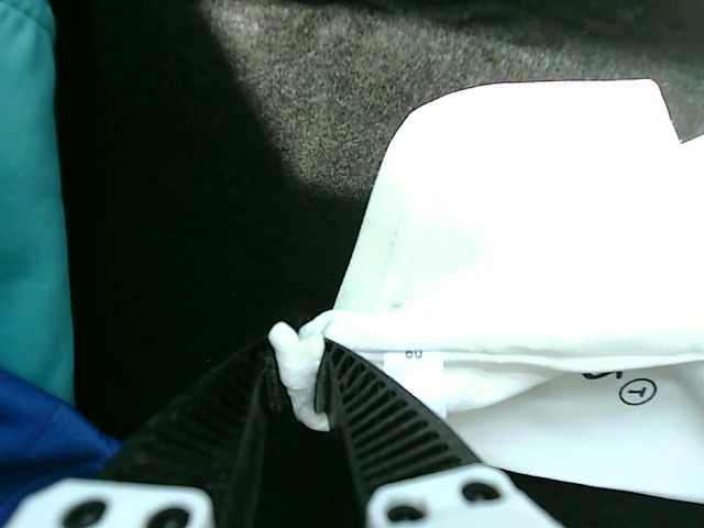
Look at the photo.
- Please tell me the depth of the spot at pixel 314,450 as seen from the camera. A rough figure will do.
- The spot at pixel 314,450 is at a depth of 0.17m.
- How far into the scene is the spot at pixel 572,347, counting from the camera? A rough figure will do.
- Looking through the camera, the spot at pixel 572,347 is about 0.13m away.
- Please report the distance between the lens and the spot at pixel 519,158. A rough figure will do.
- The depth of the spot at pixel 519,158 is 0.13m.
